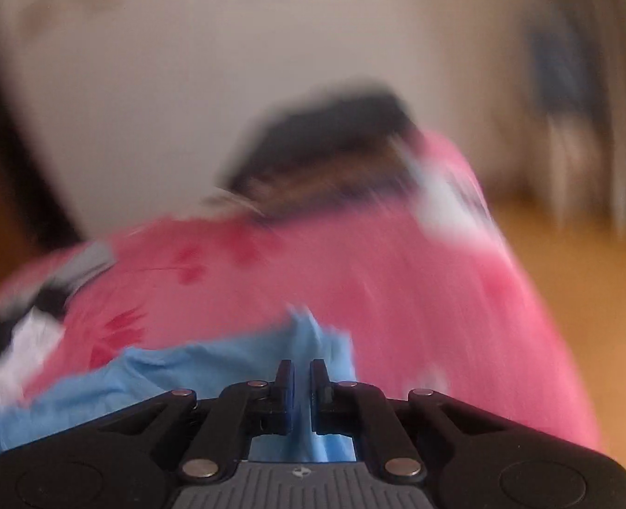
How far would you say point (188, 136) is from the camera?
53.00 inches

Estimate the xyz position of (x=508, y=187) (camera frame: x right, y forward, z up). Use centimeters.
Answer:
(83.6, 130.2, 30.3)

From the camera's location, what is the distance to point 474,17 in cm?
93.6

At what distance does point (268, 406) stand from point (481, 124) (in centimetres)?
139.8

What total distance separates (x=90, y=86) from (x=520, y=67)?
71.20 inches

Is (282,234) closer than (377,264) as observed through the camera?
No

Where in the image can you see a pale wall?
(165, 82)

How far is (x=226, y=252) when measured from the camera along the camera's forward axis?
46.1cm

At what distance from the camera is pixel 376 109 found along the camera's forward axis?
1.344ft

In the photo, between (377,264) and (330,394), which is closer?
(330,394)

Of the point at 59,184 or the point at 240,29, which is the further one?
the point at 59,184

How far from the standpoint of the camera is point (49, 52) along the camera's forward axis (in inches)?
43.49

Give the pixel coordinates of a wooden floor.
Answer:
(606, 291)

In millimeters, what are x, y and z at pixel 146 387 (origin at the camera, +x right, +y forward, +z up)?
(-152, 273, -119)

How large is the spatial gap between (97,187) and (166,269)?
141.4 cm

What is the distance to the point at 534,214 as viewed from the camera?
3.734 feet

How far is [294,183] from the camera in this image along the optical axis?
17.51 inches

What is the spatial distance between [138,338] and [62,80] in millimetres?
1626

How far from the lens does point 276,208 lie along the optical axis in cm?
47.0
